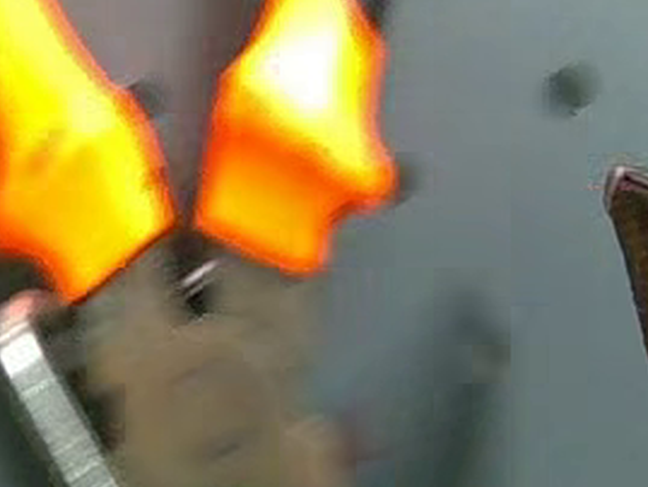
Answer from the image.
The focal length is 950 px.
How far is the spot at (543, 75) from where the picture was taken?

Estimated at 12.7 cm.

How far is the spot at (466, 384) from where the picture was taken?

Estimated at 12.9 cm.

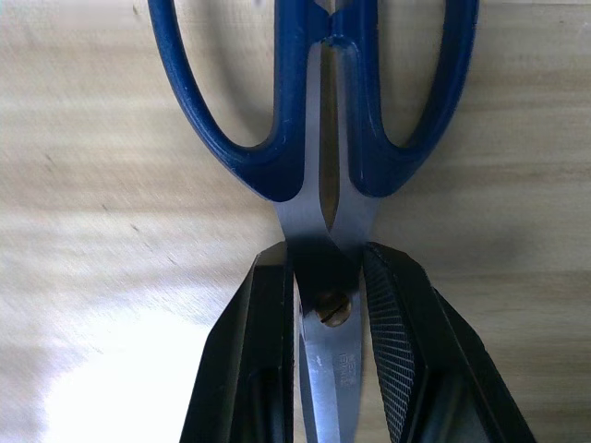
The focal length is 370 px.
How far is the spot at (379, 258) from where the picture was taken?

Estimated at 8.4 cm.

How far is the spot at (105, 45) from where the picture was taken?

Estimated at 9.8 cm.

